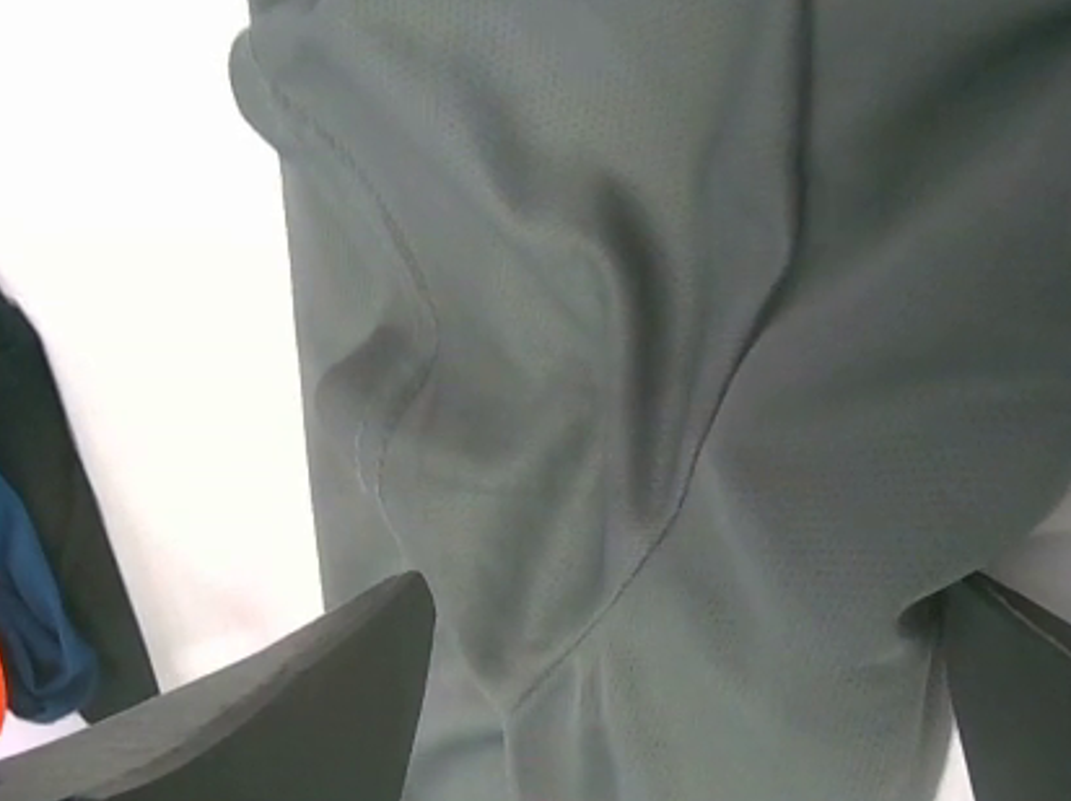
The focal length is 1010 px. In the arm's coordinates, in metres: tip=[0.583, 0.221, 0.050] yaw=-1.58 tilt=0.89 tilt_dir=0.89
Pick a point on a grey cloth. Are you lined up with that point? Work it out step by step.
Grey cloth: pixel (735, 180)
Spot straight below the gripper: (729, 575)
Gap right in the image ≈ -0.005 m
Gap up in the image ≈ 0.059 m
Image right, in the arm's axes = (cos(yaw), sin(yaw)) = (cos(-1.58), sin(-1.58)) = (-0.009, -1.000)
Image up, in the arm's axes = (-sin(yaw), cos(yaw)) = (1.000, -0.009)
Move = gap right × image right + gap up × image up = -0.005 × (-0.009, -1.000) + 0.059 × (1.000, -0.009) = (0.059, 0.004) m
New position = tip + move = (0.583, 0.221) + (0.059, 0.004) = (0.642, 0.225) m
Distance to move = √(0.059² + 0.004²) = 0.059 m
Lined up (within 0.02 m)? 0.059 ≥ 0.02, so no
